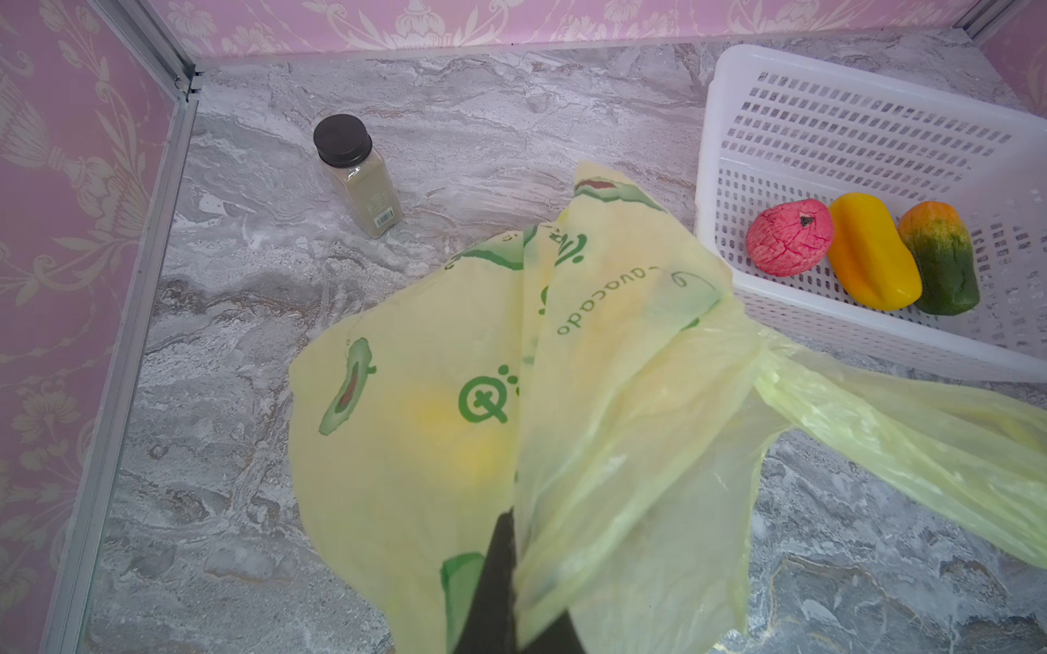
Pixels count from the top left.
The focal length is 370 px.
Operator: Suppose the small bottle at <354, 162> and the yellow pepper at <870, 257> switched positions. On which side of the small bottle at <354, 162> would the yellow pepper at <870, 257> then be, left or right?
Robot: left
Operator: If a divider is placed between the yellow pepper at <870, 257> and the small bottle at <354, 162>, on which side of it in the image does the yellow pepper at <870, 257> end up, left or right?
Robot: right
